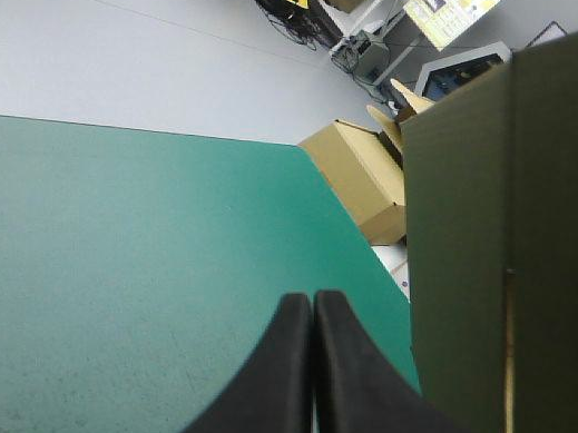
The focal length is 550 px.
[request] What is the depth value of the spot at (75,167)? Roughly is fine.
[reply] 0.63 meters.
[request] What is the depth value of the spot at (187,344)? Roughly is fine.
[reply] 0.59 meters.
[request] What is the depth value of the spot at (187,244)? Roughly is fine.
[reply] 0.68 meters.
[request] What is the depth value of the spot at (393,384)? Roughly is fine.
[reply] 0.08 meters.
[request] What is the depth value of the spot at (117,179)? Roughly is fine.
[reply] 0.67 meters.
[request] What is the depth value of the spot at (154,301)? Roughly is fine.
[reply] 0.59 meters.
